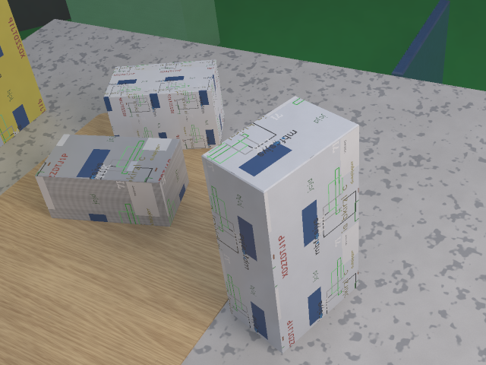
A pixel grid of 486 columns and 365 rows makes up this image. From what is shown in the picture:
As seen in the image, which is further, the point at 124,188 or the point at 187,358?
the point at 124,188

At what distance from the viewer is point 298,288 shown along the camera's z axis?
0.492m

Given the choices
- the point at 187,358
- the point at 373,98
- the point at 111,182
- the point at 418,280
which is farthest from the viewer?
the point at 373,98

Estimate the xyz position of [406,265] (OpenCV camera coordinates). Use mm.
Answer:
(143, 73, 574)

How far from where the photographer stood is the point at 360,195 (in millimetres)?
651

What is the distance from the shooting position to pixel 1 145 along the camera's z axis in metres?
0.786

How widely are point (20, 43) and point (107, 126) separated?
0.456 feet

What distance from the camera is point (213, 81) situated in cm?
70.3

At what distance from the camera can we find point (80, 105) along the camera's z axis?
2.755 feet

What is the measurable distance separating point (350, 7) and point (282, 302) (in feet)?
8.351

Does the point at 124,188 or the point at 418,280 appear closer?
the point at 418,280

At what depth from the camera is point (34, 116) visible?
82.3 cm

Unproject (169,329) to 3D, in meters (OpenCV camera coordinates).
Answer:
(-0.061, 0.122, 0.547)

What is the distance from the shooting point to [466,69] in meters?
2.364

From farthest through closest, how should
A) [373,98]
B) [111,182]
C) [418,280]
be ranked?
[373,98] > [111,182] > [418,280]

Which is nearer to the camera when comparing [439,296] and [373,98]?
[439,296]

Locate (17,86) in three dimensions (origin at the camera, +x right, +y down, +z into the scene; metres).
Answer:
(-0.270, -0.115, 0.786)

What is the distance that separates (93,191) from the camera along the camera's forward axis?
2.076 feet

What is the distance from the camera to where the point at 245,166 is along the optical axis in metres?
0.433

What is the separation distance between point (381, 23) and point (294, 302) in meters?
2.388

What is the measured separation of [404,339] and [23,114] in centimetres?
53.2

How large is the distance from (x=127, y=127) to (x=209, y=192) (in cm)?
28.4

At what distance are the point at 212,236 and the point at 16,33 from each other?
0.353 m
